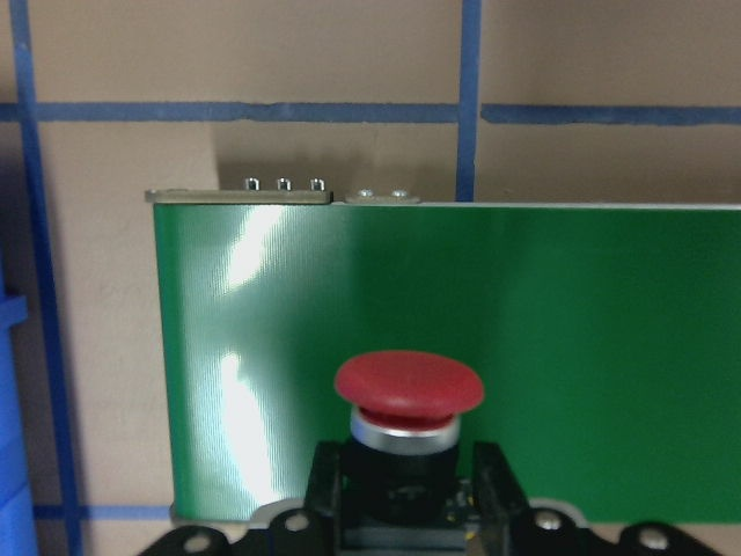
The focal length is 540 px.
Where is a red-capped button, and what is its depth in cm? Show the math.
Location: (408, 385)
Opposite edges: (337, 389), (483, 389)
Size in pixels = 483 - 337 = 146 px
True size ≈ 4.2 cm
Distance from the camera = focal length · true size / size in pixels = 540 · 4.2 / 146 = 15.5 cm
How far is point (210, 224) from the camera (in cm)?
23.0
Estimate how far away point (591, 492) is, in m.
0.254
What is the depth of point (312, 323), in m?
0.238
